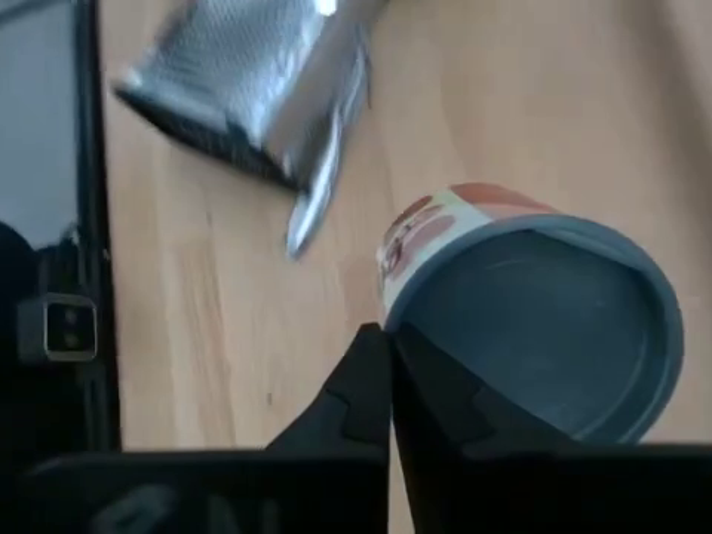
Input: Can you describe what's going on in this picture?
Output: A dark two-fingered gripper is reaching down toward a round container with a bluish-grey end on a light wooden surface. A shiny silver packet lies farther up, and a black-edged object runs along the left side.
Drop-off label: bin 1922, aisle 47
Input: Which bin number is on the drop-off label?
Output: Bin 1922
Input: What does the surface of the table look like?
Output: It is pale wood with a visible grain and faint joins between strips.
Input: is the point @ x=533, y=318 closer than 20 centimetres to the camera
Output: yes
Input: Tell me the distance from the viewpoint to the spot at pixel x=106, y=177.
Output: Its depth is about 40 centimetres.
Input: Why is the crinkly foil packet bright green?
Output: It isn't green; it's silver.
Input: Checking: how far is the point @ x=533, y=318 from the spot at pixel x=398, y=107?
Output: 26 centimetres or so.
Input: What depth does the camera see the spot at pixel x=245, y=380 at?
Output: Close to 34 centimetres.
